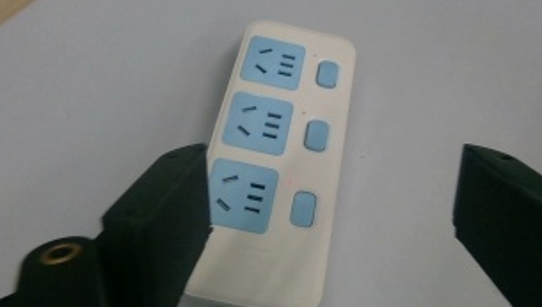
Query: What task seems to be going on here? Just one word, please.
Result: Grasping
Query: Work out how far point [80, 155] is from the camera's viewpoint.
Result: 0.228 m
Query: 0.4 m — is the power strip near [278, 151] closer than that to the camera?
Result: yes
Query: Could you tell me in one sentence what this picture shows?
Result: A white power strip with blue socket panels and blue switches lies on a pale surface between two dark gripper fingers.
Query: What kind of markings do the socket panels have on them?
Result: They have dark, narrow slots, some slanted and some straight.
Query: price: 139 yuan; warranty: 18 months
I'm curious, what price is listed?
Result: 139 yuan
